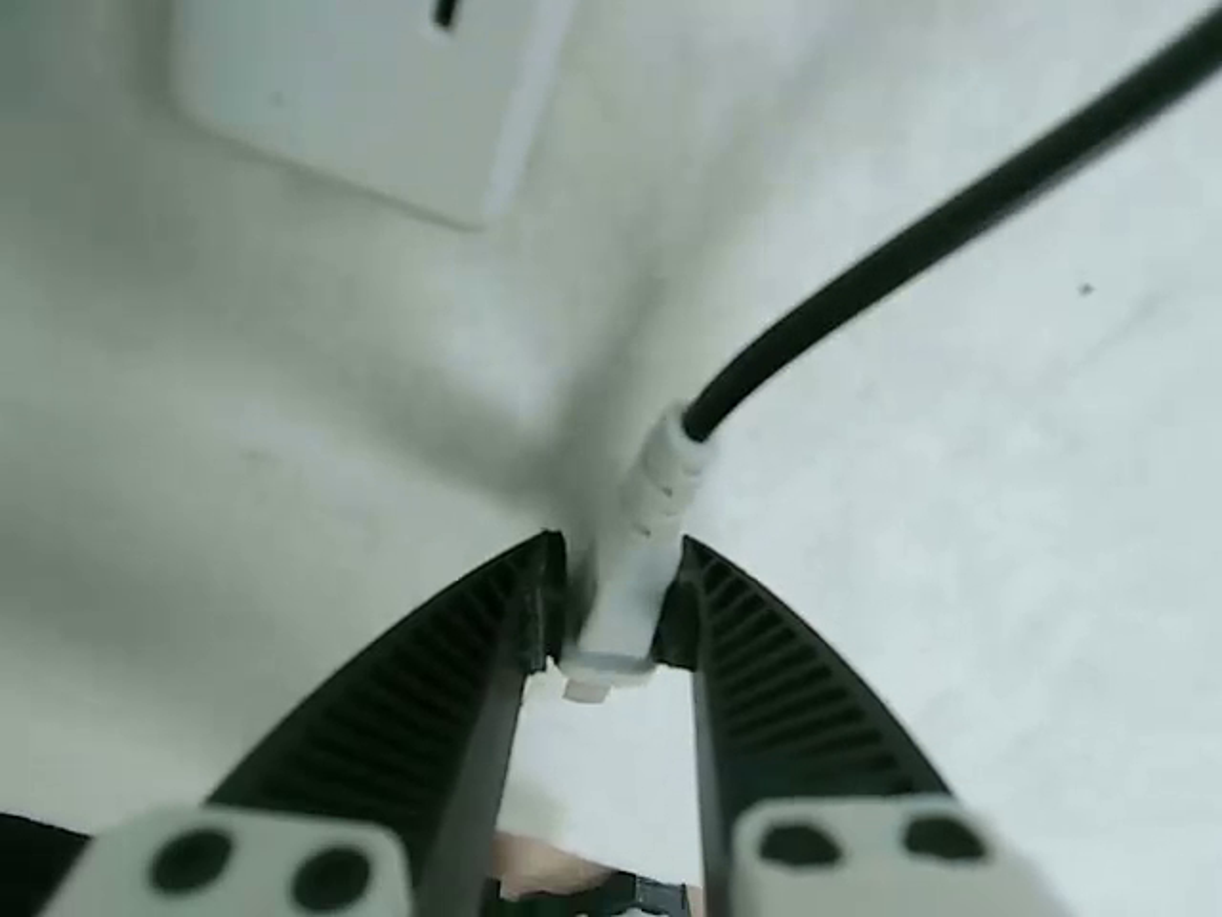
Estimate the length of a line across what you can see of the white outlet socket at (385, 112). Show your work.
Actual span ≈ 2.9 cm
Edges: (186, 112), (541, 112)
Span in pixels = 541 − 186 = 355 px
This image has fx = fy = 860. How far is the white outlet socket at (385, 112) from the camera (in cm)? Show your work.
Depth = focal length × actual span ÷ span in pixels = 860 × 2.9 ÷ 355 = 7.0 cm
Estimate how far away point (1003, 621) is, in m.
0.134
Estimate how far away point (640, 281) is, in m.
0.101
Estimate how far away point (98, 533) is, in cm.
13.3
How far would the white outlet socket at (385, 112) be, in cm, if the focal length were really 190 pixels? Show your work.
Depth = focal length × actual span ÷ span in pixels = 190 × 2.9 ÷ 355 = 1.6 cm
